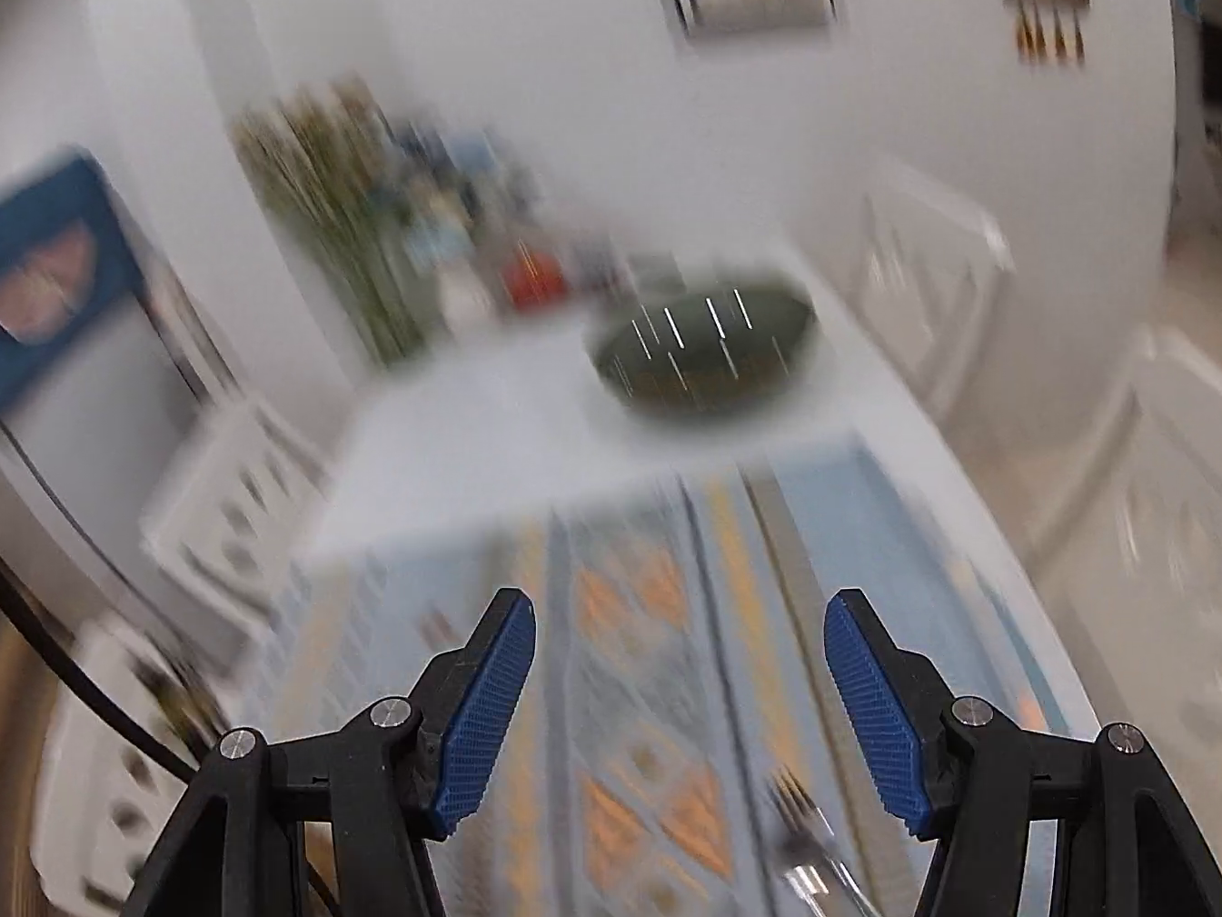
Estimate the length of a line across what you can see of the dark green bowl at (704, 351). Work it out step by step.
Physical size ≈ 23.7 cm
Edges: (606, 385), (815, 320)
Size in pixels = √((815 − 606)² + (385 − 320)²) = 219 px
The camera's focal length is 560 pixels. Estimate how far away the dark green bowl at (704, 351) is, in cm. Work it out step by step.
Depth = focal length × physical size / size in pixels = 560 × 23.7 / 219 = 60.6 cm
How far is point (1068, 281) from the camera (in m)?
0.988
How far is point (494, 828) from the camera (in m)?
0.311
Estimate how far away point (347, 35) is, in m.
0.583
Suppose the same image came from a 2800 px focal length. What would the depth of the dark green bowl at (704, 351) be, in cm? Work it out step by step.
Depth = focal length × physical size / size in pixels = 2800 × 23.7 / 219 = 303.0 cm
